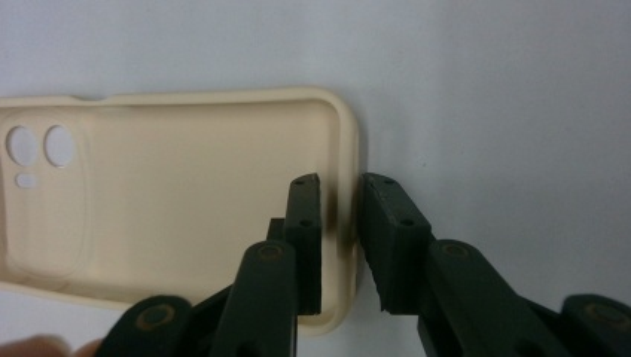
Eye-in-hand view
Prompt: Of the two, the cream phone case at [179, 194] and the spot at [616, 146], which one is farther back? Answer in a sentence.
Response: I think the cream phone case at [179, 194].

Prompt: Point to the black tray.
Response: I can't spot any black tray.

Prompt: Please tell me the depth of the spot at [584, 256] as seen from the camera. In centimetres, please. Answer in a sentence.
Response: It's about 9.6 cm away.

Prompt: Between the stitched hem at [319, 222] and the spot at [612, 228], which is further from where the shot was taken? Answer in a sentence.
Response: I don't see a stitched hem.

